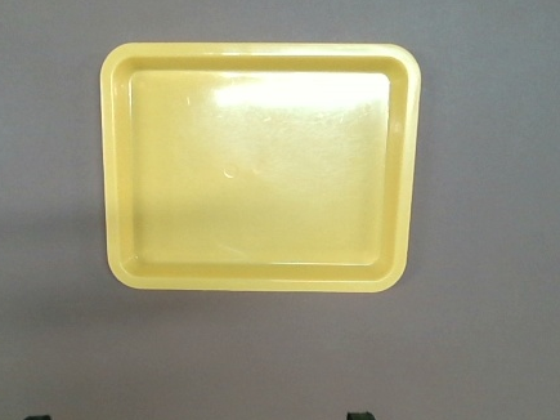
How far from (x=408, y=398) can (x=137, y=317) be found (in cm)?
34.3

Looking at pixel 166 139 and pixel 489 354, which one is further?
pixel 489 354

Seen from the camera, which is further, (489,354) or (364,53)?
(489,354)

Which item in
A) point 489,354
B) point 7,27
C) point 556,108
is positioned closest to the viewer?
point 7,27

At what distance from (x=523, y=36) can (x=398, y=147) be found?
0.171m

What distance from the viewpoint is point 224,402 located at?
1.953 feet

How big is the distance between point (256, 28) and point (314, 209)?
0.668ft

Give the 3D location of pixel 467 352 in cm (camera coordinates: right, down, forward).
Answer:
(22.2, 17.0, 60.3)

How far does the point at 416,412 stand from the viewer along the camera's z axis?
2.002 feet

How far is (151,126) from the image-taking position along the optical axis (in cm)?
54.7

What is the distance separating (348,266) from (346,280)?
0.079ft

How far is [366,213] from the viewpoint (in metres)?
0.575

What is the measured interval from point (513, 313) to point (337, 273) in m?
0.214

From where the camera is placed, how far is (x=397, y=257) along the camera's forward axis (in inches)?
21.92

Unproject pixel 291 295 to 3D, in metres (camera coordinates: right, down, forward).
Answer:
(0.013, 0.100, 0.581)

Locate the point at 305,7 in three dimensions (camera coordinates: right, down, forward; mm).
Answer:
(26, -212, 539)

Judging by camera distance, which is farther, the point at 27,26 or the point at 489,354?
the point at 489,354

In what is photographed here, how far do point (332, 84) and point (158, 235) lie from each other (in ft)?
0.836

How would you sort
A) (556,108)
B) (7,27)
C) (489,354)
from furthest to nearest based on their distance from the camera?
(489,354), (556,108), (7,27)

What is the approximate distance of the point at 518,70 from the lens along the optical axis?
0.561 meters

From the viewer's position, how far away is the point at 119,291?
0.570 meters

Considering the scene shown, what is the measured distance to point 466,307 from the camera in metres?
0.595

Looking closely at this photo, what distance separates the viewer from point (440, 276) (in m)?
0.588
